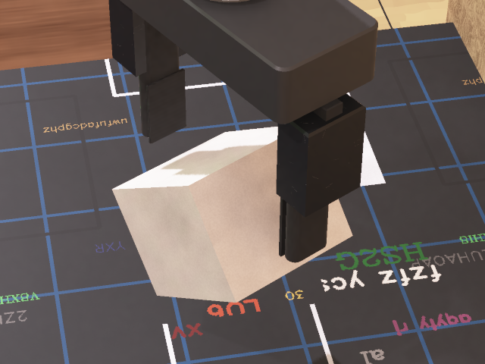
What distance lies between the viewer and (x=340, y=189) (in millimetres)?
618

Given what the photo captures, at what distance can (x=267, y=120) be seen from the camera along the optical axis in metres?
0.873

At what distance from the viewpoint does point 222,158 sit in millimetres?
671

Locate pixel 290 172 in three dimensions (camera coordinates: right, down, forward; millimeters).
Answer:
(19, -4, 606)

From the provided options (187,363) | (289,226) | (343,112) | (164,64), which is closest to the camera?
(343,112)

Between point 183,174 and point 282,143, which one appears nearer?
point 282,143

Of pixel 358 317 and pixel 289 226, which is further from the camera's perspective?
pixel 358 317

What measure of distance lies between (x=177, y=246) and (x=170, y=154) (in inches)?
7.06

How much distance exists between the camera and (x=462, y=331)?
2.470 ft

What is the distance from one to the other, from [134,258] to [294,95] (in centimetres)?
24.0

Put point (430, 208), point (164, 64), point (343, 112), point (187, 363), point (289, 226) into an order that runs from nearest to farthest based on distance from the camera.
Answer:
point (343, 112)
point (289, 226)
point (164, 64)
point (187, 363)
point (430, 208)

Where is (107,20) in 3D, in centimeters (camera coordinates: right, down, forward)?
(-11.8, -14.2, 132.8)

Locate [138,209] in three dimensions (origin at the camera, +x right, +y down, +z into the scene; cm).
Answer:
(-4.8, 1.3, 69.3)

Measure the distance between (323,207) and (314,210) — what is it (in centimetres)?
2.4

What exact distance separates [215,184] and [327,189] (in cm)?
5.9

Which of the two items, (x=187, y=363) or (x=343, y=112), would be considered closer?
(x=343, y=112)

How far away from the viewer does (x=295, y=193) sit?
2.000 ft

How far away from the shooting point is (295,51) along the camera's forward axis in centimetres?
56.9

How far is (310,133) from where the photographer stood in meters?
0.585

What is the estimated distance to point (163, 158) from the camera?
0.846 meters

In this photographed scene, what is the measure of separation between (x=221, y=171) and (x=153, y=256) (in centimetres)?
7.2

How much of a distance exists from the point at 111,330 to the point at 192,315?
0.136 feet

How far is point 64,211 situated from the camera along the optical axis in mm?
813
